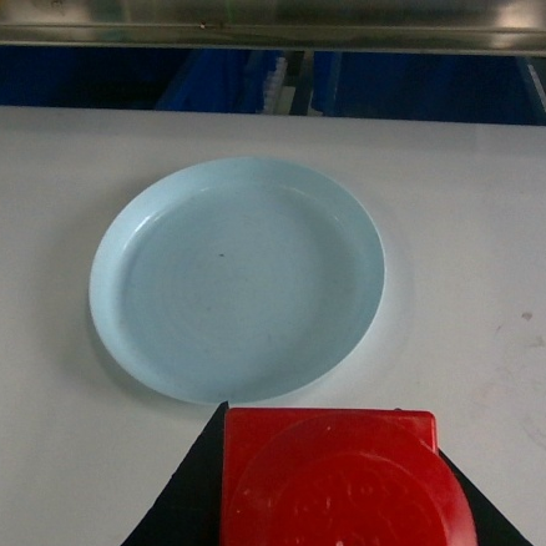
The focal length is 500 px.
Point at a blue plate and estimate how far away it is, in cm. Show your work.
Position in the image: (236, 277)
Edge pixels: (89, 287), (384, 272)
Apparent size = sqrt((384 - 89)**2 + (287 - 272)**2) = 295 px
Real size ~ 18.0 cm
Depth = focal length * real size / apparent size = 500 * 18.0 / 295 = 30.5 cm
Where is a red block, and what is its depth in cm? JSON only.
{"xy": [345, 505], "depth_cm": 6.0}
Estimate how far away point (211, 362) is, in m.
0.30
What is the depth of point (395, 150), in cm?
37.6
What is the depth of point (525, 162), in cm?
36.2
